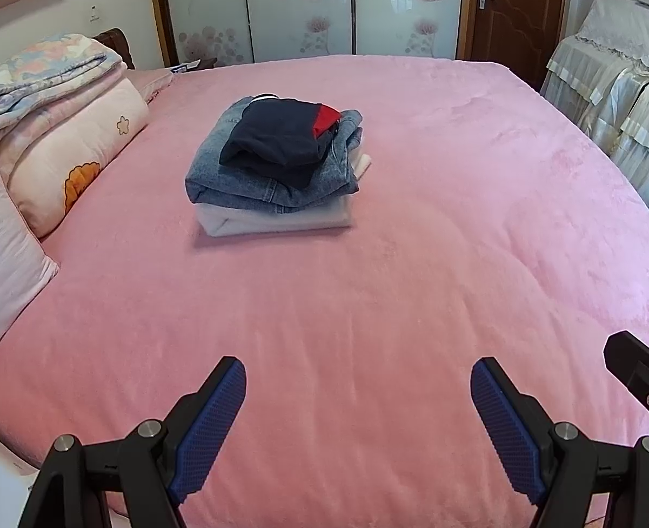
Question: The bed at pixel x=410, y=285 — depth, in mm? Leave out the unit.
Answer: 434

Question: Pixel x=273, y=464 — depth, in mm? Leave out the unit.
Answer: 296

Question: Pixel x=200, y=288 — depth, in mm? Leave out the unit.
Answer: 465

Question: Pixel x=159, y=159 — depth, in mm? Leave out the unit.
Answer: 776

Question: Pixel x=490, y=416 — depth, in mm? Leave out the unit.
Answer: 91

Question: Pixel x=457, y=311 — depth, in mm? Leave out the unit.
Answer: 400

